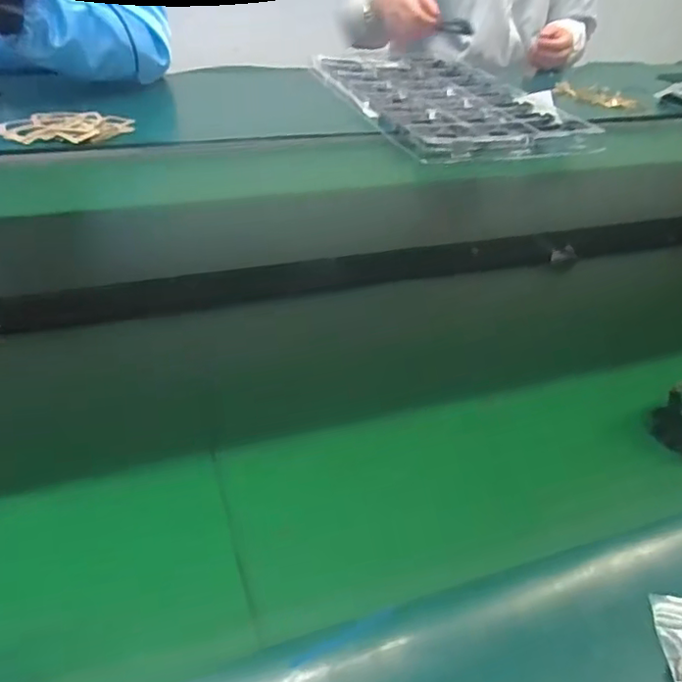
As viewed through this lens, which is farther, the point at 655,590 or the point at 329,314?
the point at 329,314

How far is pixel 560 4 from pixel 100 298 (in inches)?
49.76

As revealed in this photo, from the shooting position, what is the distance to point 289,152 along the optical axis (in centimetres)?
83.4

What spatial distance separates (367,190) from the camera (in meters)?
0.887

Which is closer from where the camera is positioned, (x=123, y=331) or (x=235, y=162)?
(x=123, y=331)

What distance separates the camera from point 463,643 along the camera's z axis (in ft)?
1.015

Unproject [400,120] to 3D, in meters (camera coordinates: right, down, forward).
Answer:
(0.085, -0.317, 0.856)

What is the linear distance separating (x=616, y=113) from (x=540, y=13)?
43.9 cm

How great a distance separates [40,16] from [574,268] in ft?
2.454

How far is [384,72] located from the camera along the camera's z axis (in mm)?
1071

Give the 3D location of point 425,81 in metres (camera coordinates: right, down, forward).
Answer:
(0.147, -0.449, 1.034)

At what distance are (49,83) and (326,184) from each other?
491mm

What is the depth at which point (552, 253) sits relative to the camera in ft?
2.062

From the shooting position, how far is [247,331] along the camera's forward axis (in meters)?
0.598

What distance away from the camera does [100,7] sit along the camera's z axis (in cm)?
83.6

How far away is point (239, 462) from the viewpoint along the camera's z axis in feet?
1.317

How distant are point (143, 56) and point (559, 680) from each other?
0.931m

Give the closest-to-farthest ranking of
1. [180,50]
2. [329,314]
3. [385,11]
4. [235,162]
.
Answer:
1. [329,314]
2. [235,162]
3. [385,11]
4. [180,50]

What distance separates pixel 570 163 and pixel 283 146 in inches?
16.57

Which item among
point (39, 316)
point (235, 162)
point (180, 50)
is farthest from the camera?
point (180, 50)

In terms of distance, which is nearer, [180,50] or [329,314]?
[329,314]

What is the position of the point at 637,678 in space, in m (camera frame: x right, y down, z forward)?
(0.149, 0.170, 0.300)

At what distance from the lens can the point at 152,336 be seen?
571 mm
